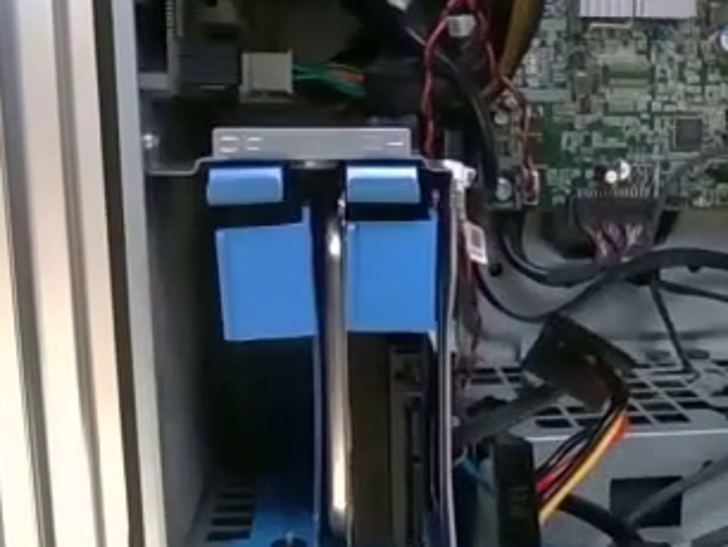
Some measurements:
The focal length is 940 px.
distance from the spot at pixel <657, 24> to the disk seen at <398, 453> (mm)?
About 206 mm.
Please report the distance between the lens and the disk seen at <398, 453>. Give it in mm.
About 232 mm.
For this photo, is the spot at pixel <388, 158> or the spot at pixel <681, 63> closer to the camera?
The spot at pixel <388, 158>.
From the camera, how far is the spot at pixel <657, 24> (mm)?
About 346 mm.
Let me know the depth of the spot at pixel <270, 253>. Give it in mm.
About 217 mm.
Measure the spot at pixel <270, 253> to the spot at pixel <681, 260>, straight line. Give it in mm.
About 199 mm.
